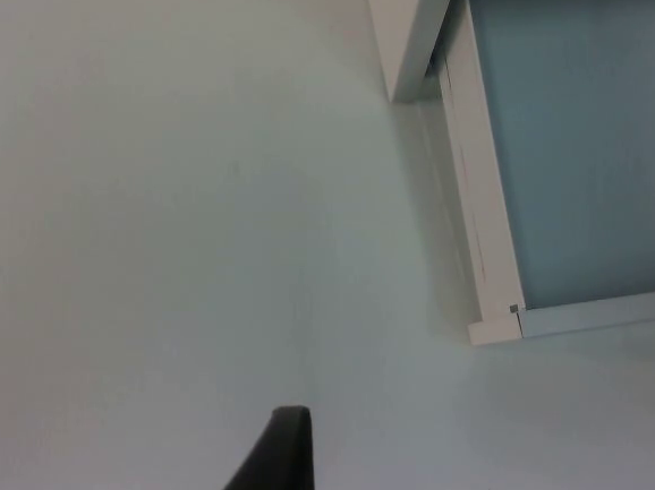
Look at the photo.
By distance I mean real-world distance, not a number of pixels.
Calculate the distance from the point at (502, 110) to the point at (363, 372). About 17.7 cm apart.
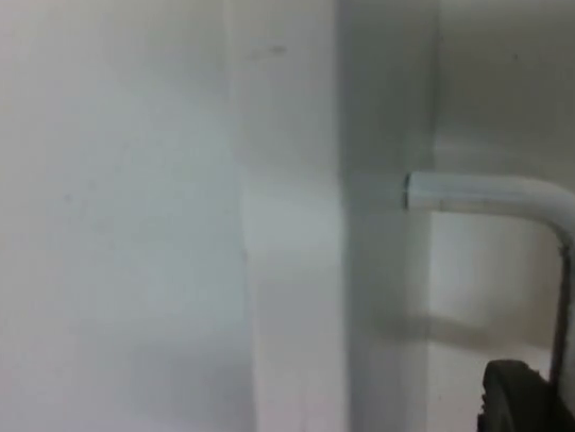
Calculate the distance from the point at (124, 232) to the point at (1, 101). About 5.0 cm apart.
